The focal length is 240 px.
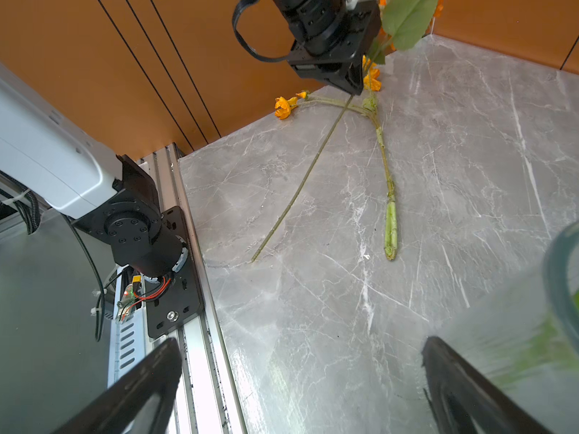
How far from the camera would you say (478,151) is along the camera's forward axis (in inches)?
14.10

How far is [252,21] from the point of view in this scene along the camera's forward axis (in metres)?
0.49

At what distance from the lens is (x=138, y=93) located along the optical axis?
50.0 cm

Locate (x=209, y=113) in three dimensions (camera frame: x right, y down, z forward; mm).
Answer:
(-185, -229, 577)

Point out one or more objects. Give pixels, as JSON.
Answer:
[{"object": "glass vase", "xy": [565, 285]}]

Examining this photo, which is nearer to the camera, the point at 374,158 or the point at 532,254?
the point at 532,254

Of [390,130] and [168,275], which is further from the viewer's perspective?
[390,130]

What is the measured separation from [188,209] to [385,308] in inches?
13.67

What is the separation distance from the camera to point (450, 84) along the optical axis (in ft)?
1.54

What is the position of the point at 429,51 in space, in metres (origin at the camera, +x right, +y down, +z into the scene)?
(0.339, -0.377, 0.562)

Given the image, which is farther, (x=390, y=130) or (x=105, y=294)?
(x=390, y=130)

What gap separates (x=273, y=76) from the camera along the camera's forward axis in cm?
57.5

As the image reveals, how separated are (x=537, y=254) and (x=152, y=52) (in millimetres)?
662

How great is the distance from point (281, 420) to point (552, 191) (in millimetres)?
409

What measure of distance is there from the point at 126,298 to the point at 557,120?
27.24 inches

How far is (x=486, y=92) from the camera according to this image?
431mm

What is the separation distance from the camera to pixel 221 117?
59.3cm

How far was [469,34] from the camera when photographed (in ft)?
1.84
